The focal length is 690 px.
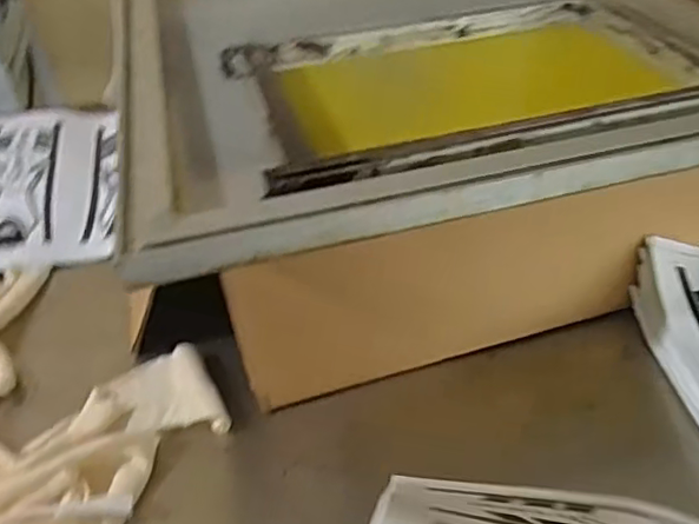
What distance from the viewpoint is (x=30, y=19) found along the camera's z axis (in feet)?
6.67

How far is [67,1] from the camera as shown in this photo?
2.05m

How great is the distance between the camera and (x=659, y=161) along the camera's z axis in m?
0.50

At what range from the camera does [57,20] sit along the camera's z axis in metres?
2.04

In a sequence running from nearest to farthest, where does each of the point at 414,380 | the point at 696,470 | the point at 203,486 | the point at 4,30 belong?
the point at 696,470 < the point at 203,486 < the point at 414,380 < the point at 4,30

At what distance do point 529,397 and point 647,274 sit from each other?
0.17m

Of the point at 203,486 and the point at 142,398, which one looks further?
the point at 142,398

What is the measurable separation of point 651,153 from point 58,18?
1921mm

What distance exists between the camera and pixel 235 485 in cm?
54.5

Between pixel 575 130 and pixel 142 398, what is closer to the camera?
pixel 575 130

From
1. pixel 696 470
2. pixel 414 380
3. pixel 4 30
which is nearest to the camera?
pixel 696 470

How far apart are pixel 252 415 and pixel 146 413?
95mm

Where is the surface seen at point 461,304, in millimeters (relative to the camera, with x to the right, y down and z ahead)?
(103, 40, 612)

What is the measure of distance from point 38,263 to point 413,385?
18.00 inches

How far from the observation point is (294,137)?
53.7 cm

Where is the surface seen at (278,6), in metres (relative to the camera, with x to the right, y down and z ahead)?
(-0.086, -0.333, 0.971)

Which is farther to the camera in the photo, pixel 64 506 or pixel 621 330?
pixel 621 330

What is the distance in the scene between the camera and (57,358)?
690 millimetres

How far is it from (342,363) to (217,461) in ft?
0.43

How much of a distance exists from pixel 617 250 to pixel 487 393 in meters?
0.19

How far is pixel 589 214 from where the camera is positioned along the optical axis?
62.0cm

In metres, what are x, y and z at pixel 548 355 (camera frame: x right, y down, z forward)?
(0.187, 0.088, 0.618)

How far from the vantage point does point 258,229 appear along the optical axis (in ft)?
1.51
